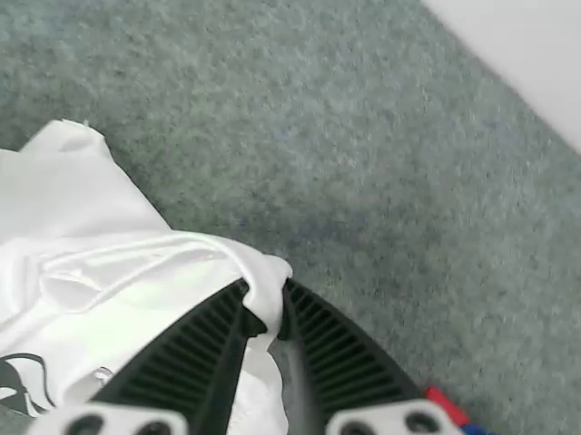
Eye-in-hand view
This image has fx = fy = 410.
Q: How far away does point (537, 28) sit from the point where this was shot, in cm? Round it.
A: About 30 cm from the camera.
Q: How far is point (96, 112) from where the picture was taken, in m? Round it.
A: The camera is 0.25 m from point (96, 112).
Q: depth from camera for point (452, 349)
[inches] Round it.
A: I'd say 12 in.
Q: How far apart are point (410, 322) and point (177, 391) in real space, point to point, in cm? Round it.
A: That's roughly 25 cm.
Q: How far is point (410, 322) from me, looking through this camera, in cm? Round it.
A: 30 cm or so.
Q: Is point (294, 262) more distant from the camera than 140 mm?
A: yes
